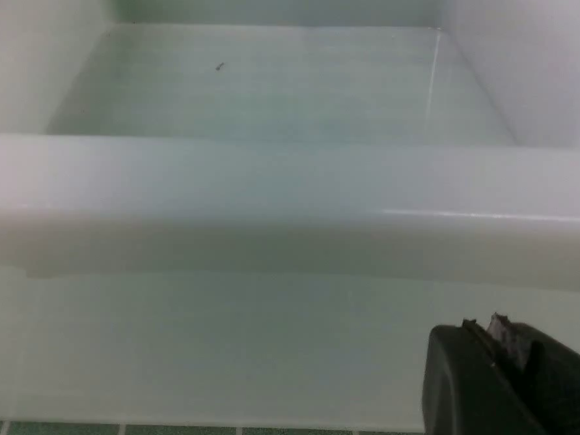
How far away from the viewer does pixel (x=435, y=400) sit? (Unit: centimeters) 11.3
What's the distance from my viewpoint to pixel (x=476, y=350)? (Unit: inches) 4.1
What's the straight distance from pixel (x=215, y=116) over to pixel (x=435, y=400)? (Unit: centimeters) 37.2
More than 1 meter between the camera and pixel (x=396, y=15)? No
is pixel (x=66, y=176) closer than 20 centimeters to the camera Yes
